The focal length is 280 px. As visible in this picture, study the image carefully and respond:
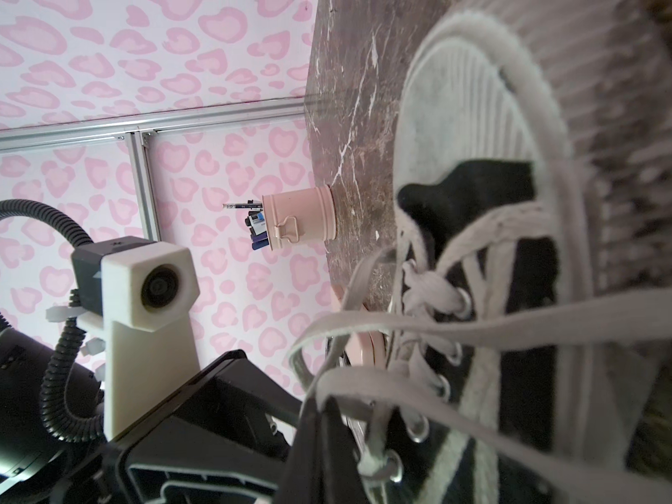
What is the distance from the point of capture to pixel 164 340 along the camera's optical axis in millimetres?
139

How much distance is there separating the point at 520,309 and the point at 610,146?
0.036 metres

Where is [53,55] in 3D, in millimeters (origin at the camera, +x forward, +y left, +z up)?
(417, 443, 289)

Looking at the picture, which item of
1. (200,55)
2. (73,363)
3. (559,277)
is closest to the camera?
(559,277)

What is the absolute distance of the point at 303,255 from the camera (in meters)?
0.721

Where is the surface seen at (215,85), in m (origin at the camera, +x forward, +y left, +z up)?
(0.564, 0.248, 0.319)

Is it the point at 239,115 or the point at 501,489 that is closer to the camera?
the point at 501,489

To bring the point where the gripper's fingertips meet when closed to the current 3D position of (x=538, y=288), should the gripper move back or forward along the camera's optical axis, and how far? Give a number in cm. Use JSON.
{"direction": "back", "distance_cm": 2.7}

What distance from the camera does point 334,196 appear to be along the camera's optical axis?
0.457 meters

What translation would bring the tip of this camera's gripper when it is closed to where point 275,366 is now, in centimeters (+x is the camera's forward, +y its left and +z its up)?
(62.3, 15.0, -22.6)

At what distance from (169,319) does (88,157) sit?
737 mm

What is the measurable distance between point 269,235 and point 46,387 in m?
0.334

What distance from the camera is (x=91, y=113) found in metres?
0.572

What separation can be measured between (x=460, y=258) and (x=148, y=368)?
14.7 cm

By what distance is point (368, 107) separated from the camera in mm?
251

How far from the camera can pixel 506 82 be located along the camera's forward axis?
66mm

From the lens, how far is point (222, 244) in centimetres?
68.6

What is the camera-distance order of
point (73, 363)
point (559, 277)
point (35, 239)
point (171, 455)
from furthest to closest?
1. point (35, 239)
2. point (73, 363)
3. point (171, 455)
4. point (559, 277)

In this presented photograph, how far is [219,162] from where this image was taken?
2.223 feet

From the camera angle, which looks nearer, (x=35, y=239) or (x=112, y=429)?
(x=112, y=429)

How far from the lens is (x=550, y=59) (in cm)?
6.2

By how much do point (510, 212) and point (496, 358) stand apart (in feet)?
0.113

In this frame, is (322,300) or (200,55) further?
(322,300)

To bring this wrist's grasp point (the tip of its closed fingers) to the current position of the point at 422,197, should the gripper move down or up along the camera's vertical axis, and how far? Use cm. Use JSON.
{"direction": "up", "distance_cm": 7.0}

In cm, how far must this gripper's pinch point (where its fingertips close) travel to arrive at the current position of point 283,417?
4.3

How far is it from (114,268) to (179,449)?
73mm

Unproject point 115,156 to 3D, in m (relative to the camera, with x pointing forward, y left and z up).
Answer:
(0.629, 0.515, 0.209)
